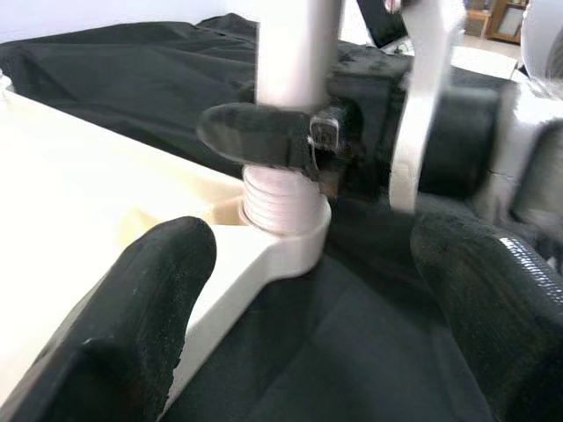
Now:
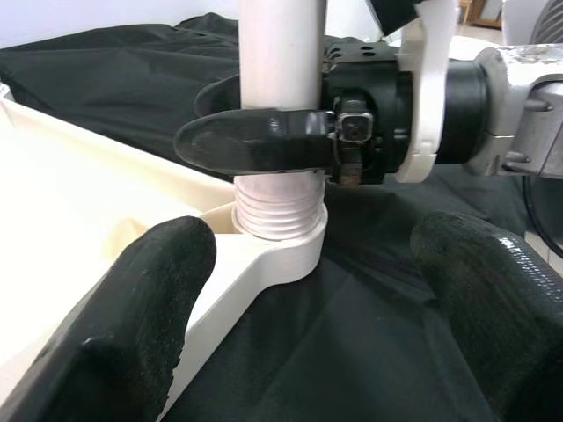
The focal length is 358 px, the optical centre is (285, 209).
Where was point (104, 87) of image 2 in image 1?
[125, 82]
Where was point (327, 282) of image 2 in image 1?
[333, 280]
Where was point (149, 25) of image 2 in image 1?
[171, 23]
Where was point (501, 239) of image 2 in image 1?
on the gripper
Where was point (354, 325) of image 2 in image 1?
[357, 322]
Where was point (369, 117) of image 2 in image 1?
moved
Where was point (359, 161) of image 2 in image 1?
moved
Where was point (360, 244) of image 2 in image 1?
[366, 246]
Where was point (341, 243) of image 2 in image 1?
[348, 244]
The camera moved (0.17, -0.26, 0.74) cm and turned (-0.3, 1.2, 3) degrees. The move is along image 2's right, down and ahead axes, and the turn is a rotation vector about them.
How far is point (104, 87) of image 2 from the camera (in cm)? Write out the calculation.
In image 1: (125, 82)
Lens distortion: small
Without the rotation = (125, 82) rotated by (0.3, -1.2, -3) degrees = (109, 87)
Disparity in x = 109 - 104 = 5 px, too small to triangulate
Depth by eye: about 35.4 cm
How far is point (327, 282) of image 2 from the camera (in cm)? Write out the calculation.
In image 1: (333, 280)
Lens distortion: small
Without the rotation = (333, 280) rotated by (0.3, -1.2, -3) degrees = (329, 275)
Disparity in y = 275 - 282 = -7 px, too small to triangulate
Depth by eye: about 19.8 cm
